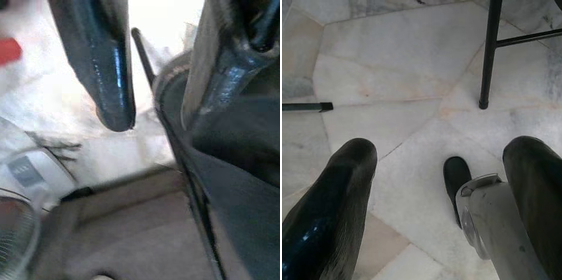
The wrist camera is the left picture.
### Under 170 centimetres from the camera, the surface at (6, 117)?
yes

